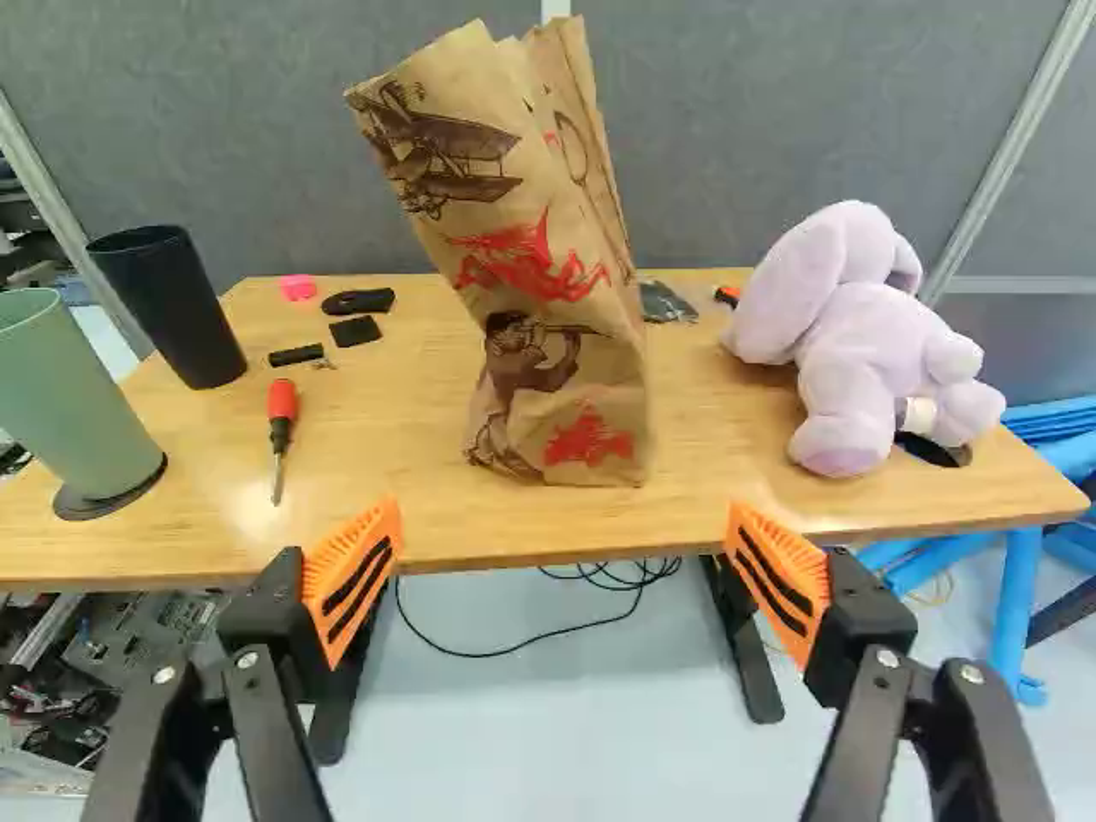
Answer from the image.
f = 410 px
Operator: Suppose a light puff of air blows the purple plush toy slightly toward the camera's left. Do the purple plush toy and the green cup near 108,444 end up further apart or closer together?
Robot: Closer together
Operator: Split the photo with one vertical cut so the purple plush toy and the green cup near 108,444 land in different parts: is the green cup near 108,444 in the right or left part?
Robot: Left
Operator: Pushing a blind up over this picture from the bottom, which disappears first: the green cup near 108,444 or the black cup near 149,264?
Robot: The green cup
